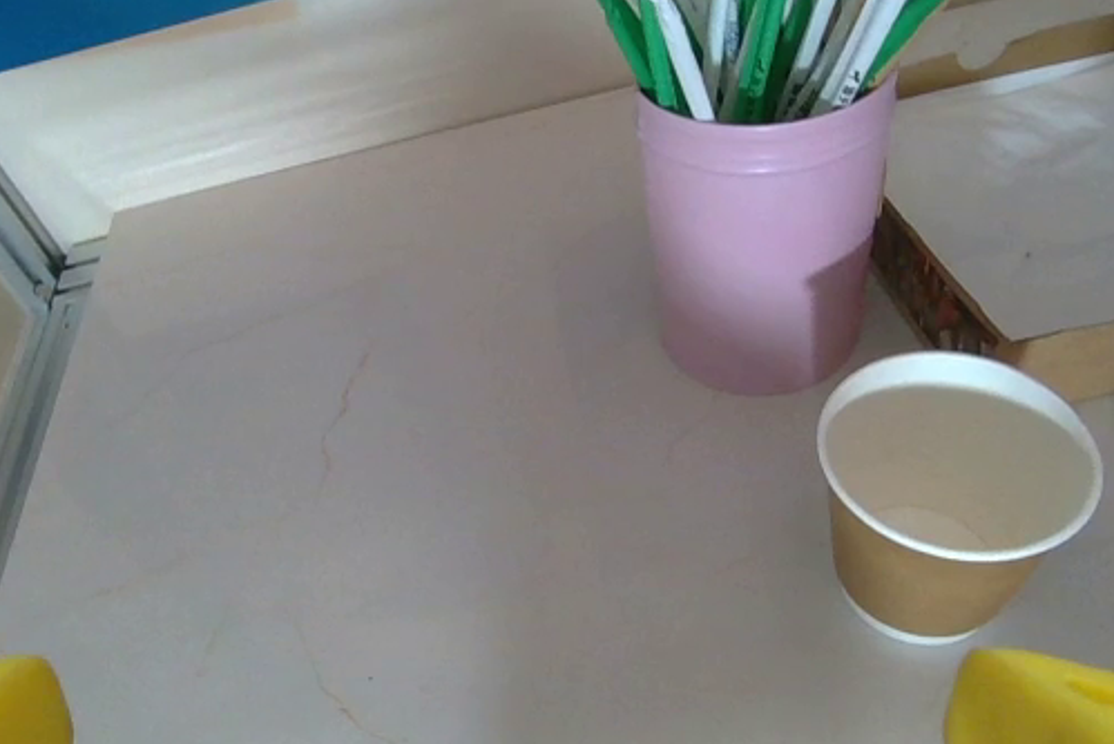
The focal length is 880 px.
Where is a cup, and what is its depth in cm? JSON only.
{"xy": [956, 494], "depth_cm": 36.7}
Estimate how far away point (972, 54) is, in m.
0.516
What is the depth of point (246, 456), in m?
0.488
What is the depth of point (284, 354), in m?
0.536
